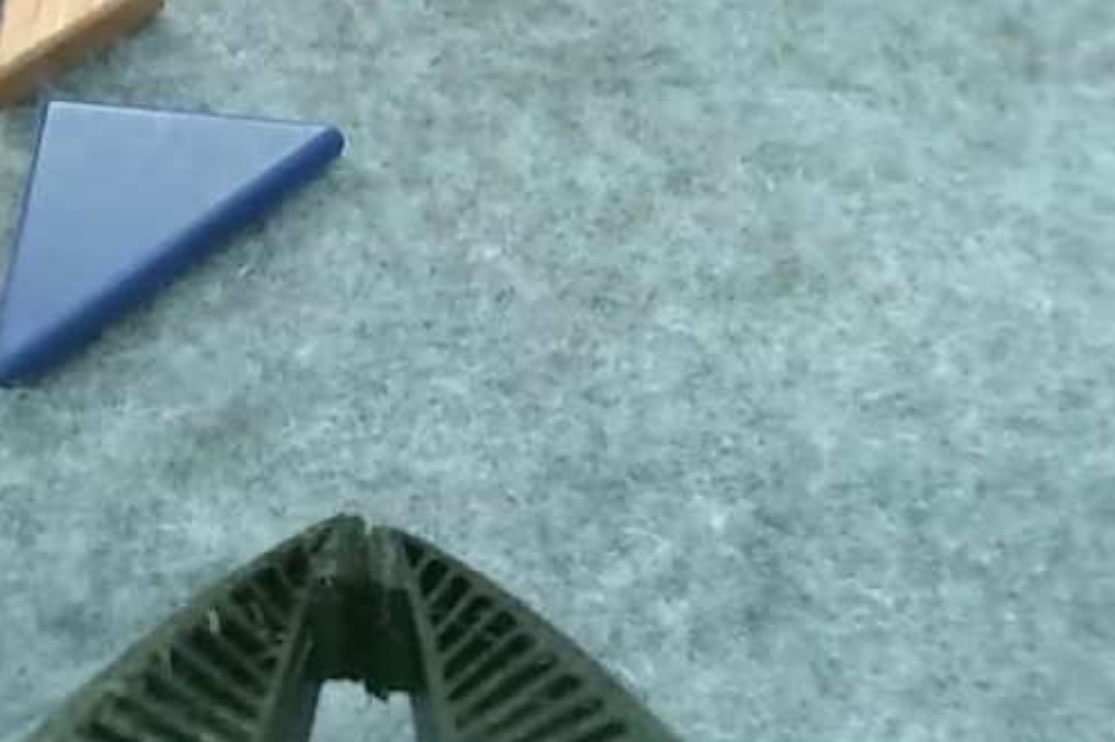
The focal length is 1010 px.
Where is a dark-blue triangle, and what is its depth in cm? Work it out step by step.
Position in the image: (134, 190)
Edges: (50, 99), (179, 273)
Size in the image = sqrt((179 - 50)**2 + (273 - 99)**2) = 217 px
True size ~ 3.6 cm
Distance = focal length * true size / size in the image = 1010 * 3.6 / 217 = 16.8 cm
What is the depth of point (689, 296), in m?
0.17
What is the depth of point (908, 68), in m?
0.18
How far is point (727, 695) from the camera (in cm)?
14.7
